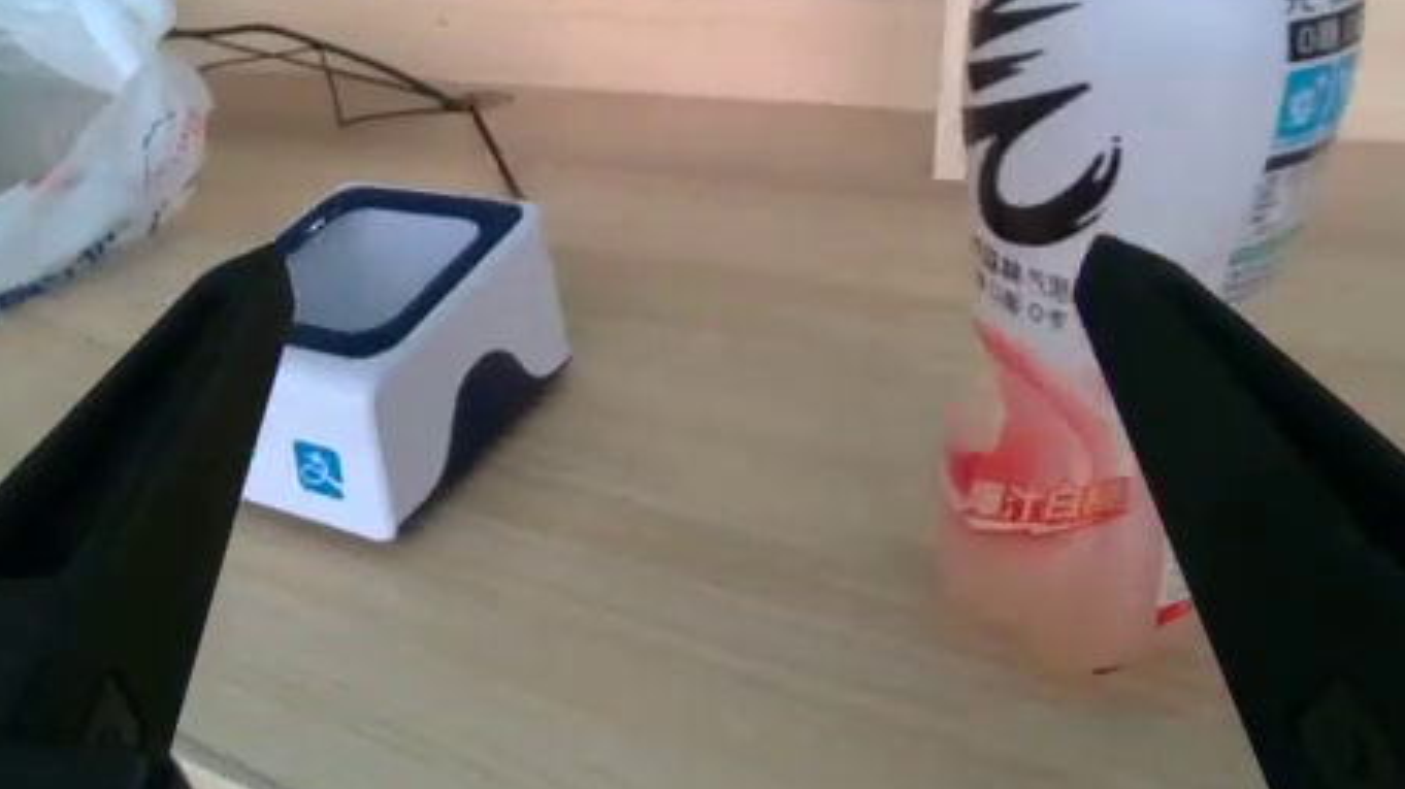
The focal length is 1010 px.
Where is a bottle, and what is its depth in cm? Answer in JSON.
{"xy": [1168, 17], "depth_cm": 15.6}
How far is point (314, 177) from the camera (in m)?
0.57
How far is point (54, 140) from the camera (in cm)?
61.6
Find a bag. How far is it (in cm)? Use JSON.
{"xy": [47, 112], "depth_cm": 61.0}
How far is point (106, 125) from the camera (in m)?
0.48
